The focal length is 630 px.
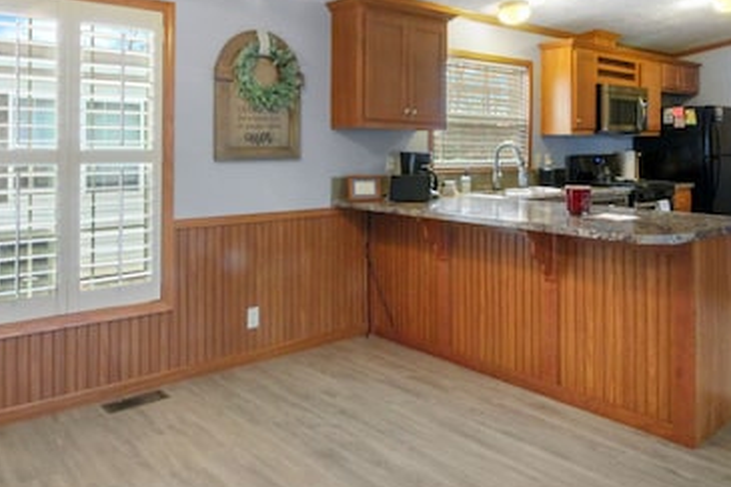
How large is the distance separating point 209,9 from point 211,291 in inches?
65.1

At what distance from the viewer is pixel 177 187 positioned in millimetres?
3554

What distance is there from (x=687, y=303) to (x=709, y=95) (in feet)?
17.6

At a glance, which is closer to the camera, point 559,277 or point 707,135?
point 559,277

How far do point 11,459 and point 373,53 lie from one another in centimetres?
289

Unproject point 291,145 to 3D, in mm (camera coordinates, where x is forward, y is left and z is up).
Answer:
(3997, 473, 641)

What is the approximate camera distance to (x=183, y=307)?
3660 millimetres

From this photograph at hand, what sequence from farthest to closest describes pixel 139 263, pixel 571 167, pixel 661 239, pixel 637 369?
pixel 571 167
pixel 139 263
pixel 637 369
pixel 661 239

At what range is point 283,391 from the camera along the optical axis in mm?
3529

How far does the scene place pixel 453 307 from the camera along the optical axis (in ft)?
12.7

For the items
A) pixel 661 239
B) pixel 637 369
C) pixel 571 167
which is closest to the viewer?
pixel 661 239

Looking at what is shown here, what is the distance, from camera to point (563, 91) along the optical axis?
5.53 meters

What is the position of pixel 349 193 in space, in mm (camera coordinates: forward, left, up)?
(4255, 106, 353)

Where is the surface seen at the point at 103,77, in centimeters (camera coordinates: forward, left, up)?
(322, 136, 87)

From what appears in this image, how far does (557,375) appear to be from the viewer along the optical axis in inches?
130

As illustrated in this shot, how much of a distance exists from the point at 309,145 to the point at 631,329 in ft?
7.37

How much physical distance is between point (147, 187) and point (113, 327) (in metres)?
0.76

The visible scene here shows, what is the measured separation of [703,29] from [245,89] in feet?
15.9

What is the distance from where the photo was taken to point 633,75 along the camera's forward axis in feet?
20.1

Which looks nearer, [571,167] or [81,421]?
[81,421]

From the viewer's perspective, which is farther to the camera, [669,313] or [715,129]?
[715,129]

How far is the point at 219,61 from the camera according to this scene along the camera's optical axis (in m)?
3.62

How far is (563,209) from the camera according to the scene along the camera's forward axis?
353 centimetres
